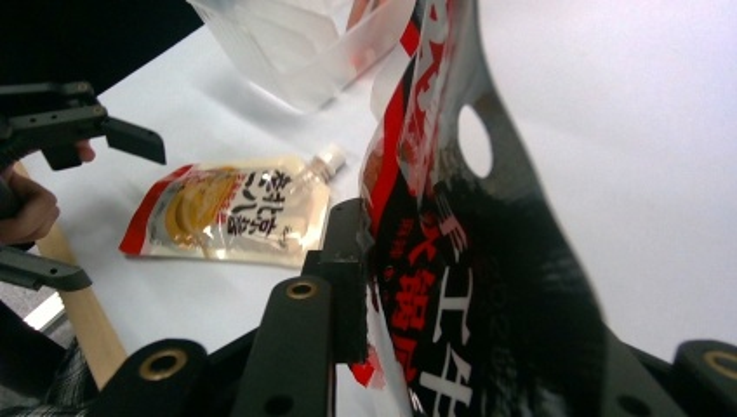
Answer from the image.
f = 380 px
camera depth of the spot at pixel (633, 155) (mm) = 232
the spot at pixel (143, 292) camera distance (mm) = 271
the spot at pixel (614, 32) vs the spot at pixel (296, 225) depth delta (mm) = 45
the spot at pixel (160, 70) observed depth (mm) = 463
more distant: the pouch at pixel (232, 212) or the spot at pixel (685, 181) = pouch at pixel (232, 212)
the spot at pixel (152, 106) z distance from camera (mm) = 418
